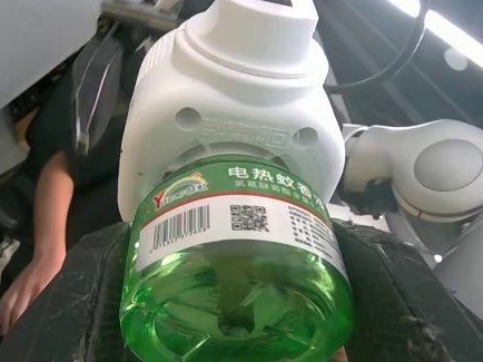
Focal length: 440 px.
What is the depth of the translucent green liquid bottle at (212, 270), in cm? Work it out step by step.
Physical size ≈ 3.8 cm
Edge pixels: (127, 270), (344, 270)
Size in the image = 344 - 127 = 217 px
Depth = focal length · physical size / size in the image = 440 · 3.8 / 217 = 7.7 cm
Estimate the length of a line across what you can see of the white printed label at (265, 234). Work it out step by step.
Physical size ≈ 3.6 cm
Edge pixels: (140, 231), (334, 236)
Size in the image = √((334 - 140)² + (236 - 231)²) = 194 px
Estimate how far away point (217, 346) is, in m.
0.09
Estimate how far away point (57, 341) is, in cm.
6.2
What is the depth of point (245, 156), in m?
0.09
